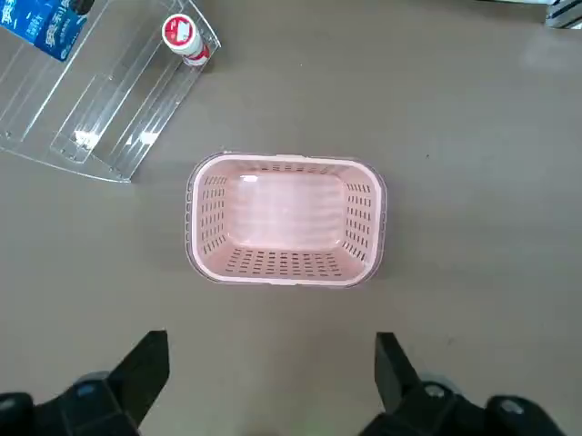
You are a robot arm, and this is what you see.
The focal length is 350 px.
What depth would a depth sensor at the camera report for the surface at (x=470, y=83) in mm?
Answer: 683 millimeters.
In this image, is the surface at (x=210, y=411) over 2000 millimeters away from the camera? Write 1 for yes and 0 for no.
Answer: 0
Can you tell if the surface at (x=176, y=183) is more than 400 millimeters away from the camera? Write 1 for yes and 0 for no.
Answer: 1
